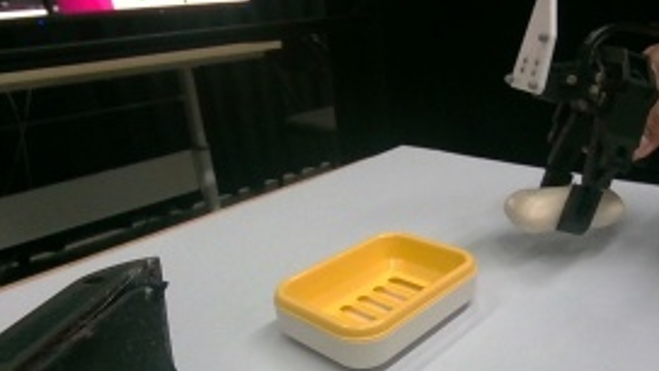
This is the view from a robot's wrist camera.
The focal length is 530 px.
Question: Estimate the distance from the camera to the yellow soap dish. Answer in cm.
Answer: about 37.5 centimeters

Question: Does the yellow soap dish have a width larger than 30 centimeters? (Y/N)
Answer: N

